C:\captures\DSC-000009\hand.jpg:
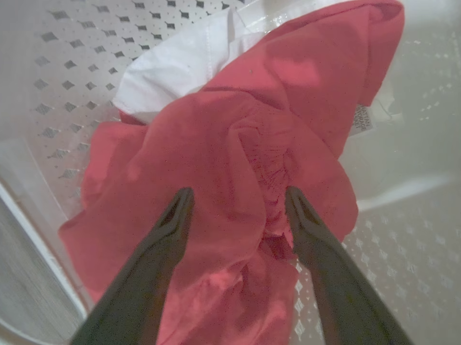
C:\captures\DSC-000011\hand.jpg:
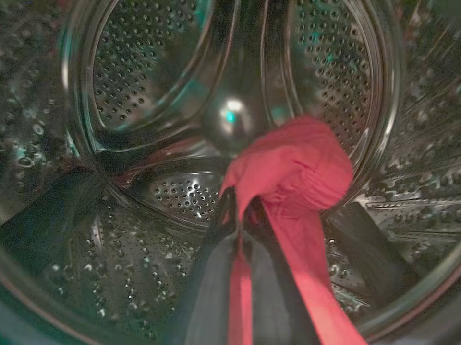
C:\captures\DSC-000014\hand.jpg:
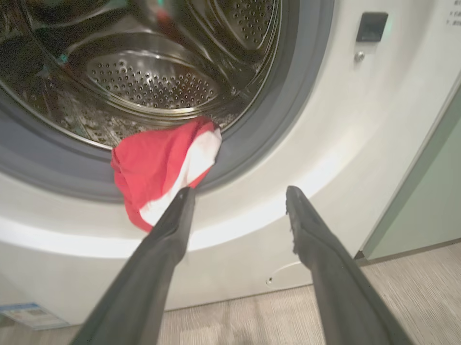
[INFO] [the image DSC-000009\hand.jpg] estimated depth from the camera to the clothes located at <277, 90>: 0.128 m
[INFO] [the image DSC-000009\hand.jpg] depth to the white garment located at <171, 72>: 0.164 m
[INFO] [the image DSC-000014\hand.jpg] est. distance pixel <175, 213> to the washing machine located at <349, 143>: 0.210 m
